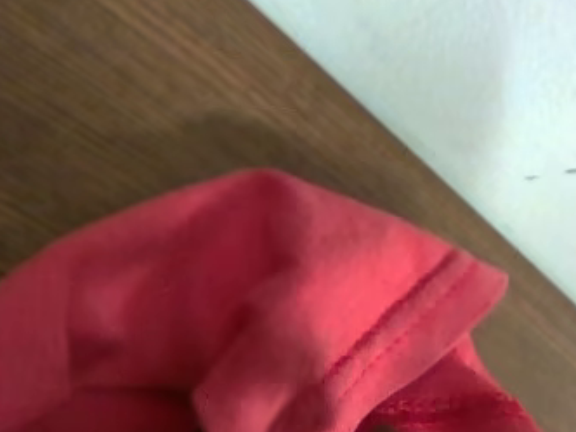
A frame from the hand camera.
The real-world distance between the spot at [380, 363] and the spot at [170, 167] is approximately 2 inches.
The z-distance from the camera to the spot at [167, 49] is 5 inches.
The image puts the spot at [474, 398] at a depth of 5 inches.
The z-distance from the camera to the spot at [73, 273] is 4 inches.
